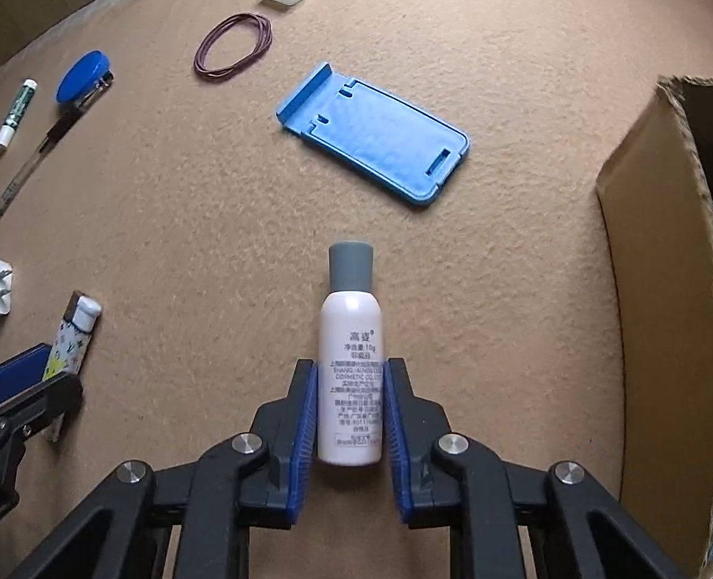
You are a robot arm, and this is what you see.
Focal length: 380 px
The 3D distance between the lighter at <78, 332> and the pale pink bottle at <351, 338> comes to 13.5 cm.
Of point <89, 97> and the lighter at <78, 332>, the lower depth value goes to the lighter at <78, 332>.
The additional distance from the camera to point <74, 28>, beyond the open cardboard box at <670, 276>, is 16.1 cm.
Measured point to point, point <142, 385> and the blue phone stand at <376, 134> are 14.6 cm apart.
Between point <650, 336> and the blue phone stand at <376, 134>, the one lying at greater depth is the blue phone stand at <376, 134>.
